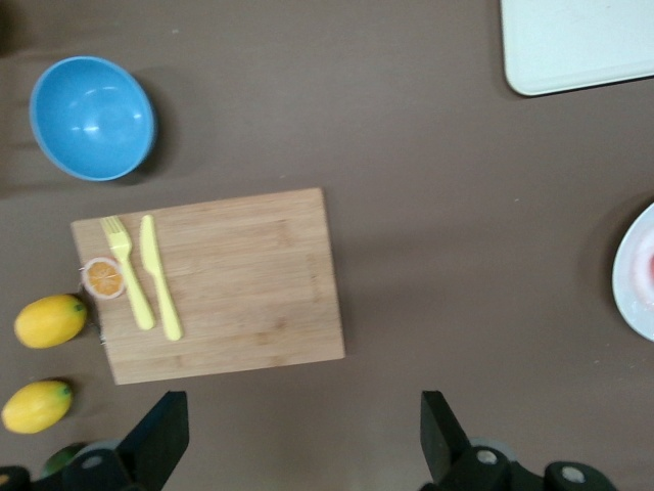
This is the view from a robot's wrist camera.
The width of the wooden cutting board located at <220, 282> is 330 millimeters.
